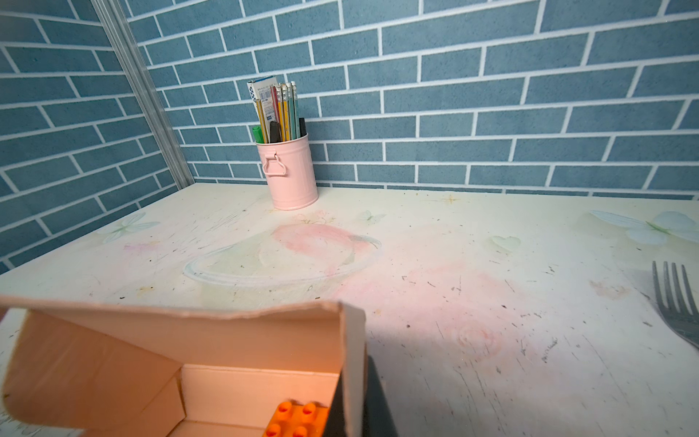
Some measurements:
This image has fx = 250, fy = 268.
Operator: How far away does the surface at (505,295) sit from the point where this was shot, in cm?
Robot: Close to 25.4 cm.
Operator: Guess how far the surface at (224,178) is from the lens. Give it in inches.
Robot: I'd say 26.5 in.
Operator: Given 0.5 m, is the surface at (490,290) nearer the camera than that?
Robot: Yes
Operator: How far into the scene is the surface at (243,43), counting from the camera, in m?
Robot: About 0.483 m from the camera.
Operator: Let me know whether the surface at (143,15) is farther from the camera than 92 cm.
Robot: No
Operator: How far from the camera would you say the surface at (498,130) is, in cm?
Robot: About 41.1 cm from the camera.
